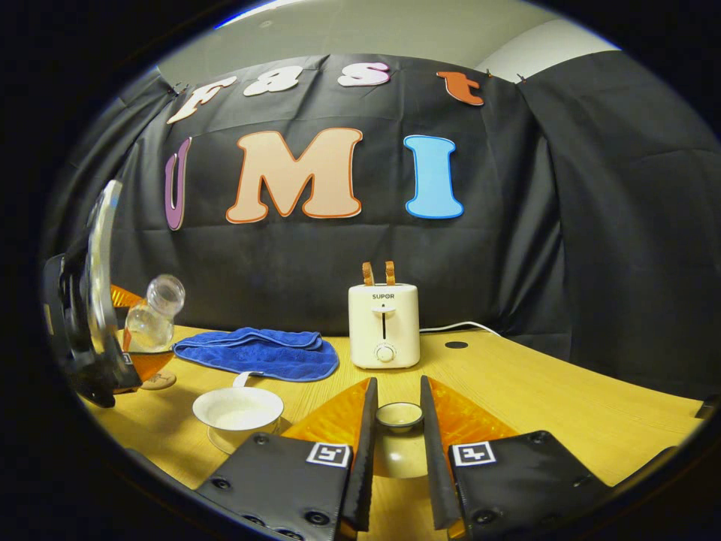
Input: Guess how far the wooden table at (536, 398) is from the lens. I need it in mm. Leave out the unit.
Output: 231
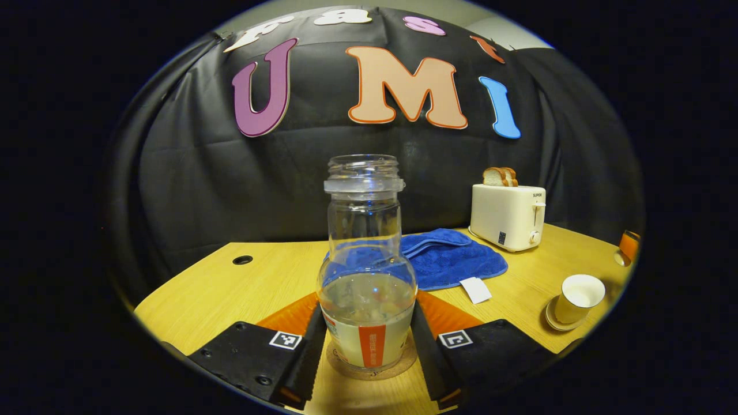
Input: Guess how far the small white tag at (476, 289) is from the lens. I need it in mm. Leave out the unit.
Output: 207
